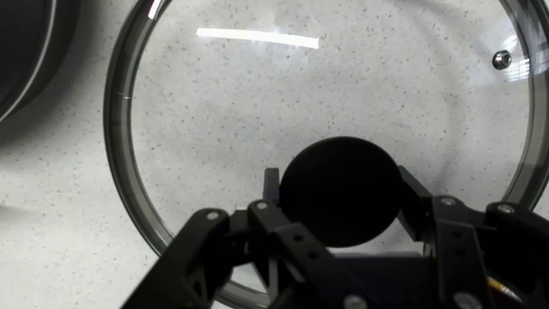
How far from the camera would you say the point at (280, 152) is in centimeters?

27.9 centimeters

How far from the camera would you say the point at (394, 144) is in centimeters?

28.0 centimeters

Which of the point at (448, 95) and the point at (164, 273) is at the greater distance from the camera?

The point at (448, 95)

How far does the point at (298, 13) lie from the point of view of this shot in centimeters?

24.3 centimeters

